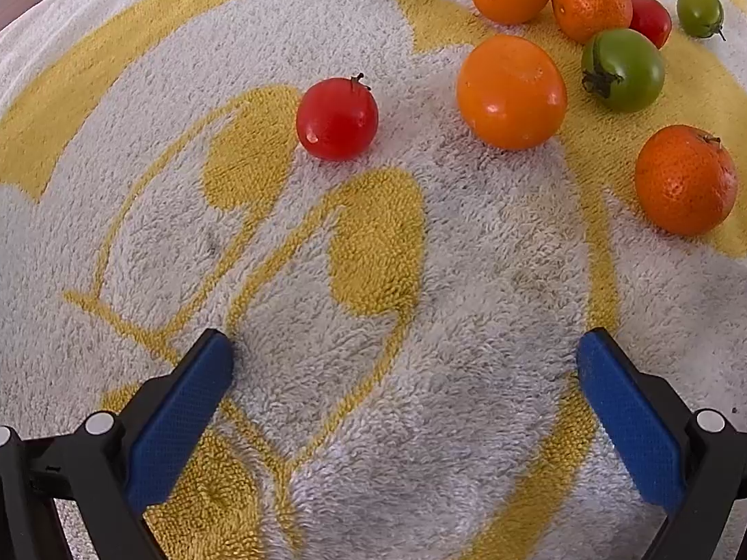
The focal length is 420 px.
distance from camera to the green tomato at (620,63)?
5 inches
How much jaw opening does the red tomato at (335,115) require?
1 inch
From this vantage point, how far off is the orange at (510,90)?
5 inches
